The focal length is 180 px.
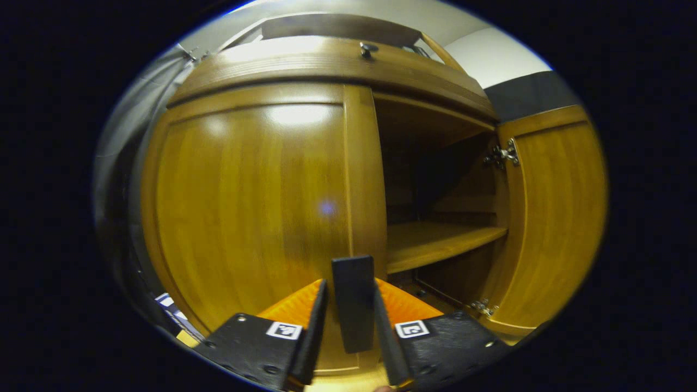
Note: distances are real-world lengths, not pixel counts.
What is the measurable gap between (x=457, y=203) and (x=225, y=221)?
430mm

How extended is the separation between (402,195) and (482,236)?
0.273 m

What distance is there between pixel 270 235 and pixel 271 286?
5.6cm

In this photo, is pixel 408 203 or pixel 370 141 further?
pixel 408 203

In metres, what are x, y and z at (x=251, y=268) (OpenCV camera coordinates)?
(-0.083, 0.069, 0.123)

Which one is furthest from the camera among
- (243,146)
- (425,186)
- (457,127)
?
(425,186)

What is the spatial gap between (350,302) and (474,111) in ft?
1.093

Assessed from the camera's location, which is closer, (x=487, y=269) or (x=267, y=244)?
(x=267, y=244)

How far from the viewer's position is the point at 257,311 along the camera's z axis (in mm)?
120

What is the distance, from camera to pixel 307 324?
0.065 metres

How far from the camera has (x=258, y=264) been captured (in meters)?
0.124

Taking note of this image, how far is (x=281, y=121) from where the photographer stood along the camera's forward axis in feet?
0.428

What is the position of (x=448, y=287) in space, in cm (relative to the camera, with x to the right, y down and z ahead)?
(26.6, 26.7, 34.4)

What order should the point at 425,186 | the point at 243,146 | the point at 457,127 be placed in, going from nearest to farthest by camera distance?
the point at 243,146
the point at 457,127
the point at 425,186

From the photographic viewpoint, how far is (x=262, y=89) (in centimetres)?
12.7

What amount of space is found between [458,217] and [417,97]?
311 millimetres

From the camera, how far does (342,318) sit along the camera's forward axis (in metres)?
0.103

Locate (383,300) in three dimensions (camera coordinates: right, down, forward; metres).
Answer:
(0.022, 0.073, 0.091)

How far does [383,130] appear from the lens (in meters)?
0.279

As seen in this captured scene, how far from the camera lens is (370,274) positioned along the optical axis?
0.110 metres

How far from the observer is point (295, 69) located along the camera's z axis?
128 mm

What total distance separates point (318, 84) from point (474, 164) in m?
0.338
